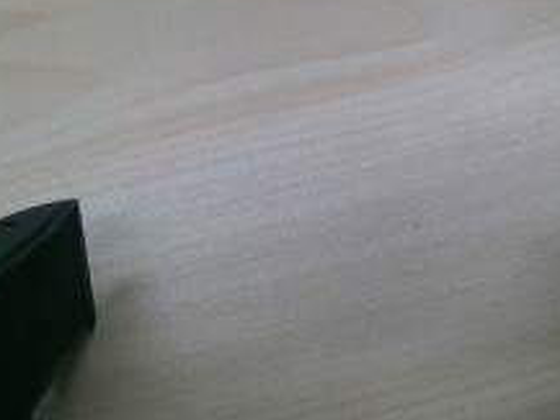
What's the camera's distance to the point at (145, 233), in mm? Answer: About 110 millimeters from the camera.
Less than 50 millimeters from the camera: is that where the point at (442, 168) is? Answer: No
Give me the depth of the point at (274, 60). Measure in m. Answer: Roughly 0.125 meters from the viewpoint.
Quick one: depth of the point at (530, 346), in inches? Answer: It's roughly 3.8 inches from the lens.
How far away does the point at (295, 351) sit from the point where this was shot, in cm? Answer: Roughly 9.9 centimeters from the viewpoint.
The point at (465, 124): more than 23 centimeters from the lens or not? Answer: No
